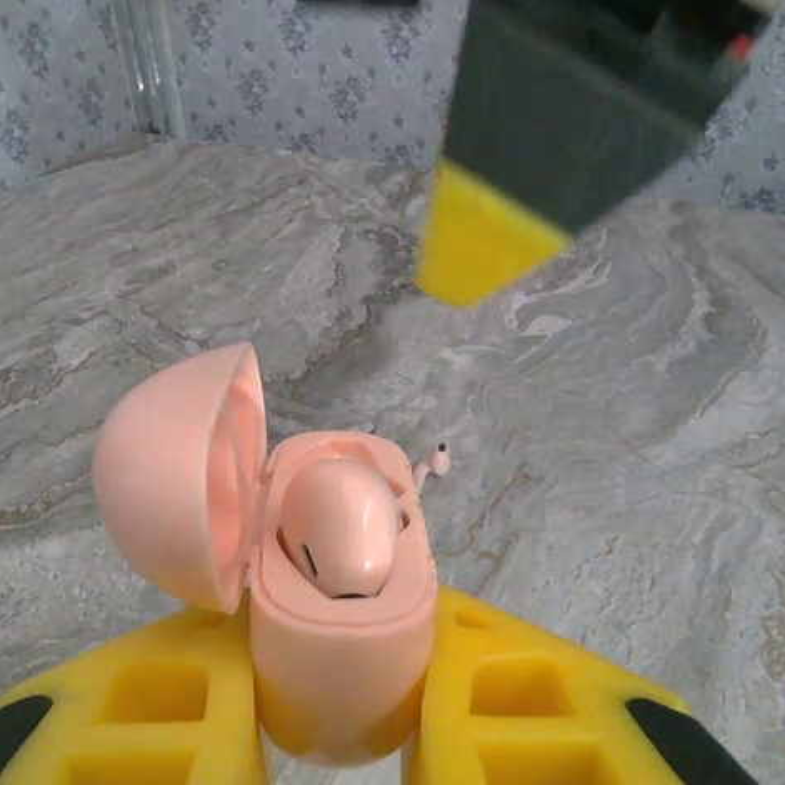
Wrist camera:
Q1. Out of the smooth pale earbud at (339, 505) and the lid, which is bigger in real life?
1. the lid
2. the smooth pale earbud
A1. 1

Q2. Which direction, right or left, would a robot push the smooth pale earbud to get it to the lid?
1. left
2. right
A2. 1

